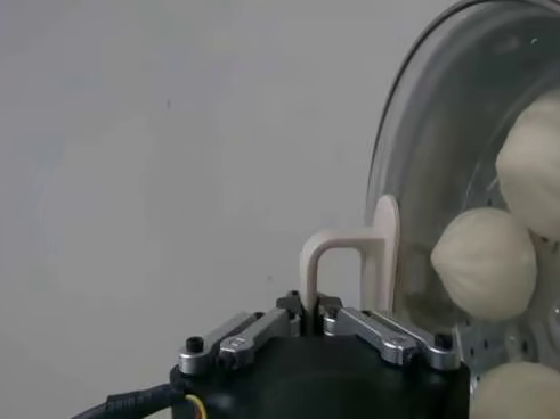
Q1. What is the distance between the camera and the point at 98,21? Measure in mm. No need to be exact. Say it as you would aloud.
A1. Four hundred sixty-one millimetres

Q2. How far off is the point at 262,39 from whoever took this picture? Measure in mm. No need to be exact. Say it as you would aloud.
A2. Four hundred sixty-four millimetres

Q3. How far is the point at 137,44 to the point at 292,46? Measure in mm. No need to be exact. Say it as you would aloud.
A3. One hundred ninety-one millimetres

Q4. Is it more than 730 millimetres from the camera to the point at 330,157?
A4. No

Q5. Determine whether the point at 292,46 is located at a distance greater than 300 millimetres from the camera.
A5. Yes

Q6. How far does the point at 252,301 lie from the point of view of this shot? Measure in mm. No need to be exact. Say it as you would aloud.
A6. Five hundred twenty-two millimetres

Q7. what is distance of the point at 145,263 to the camera
Measure in mm. No need to be exact. Say it as you would aloud.
A7. Five hundred thirteen millimetres

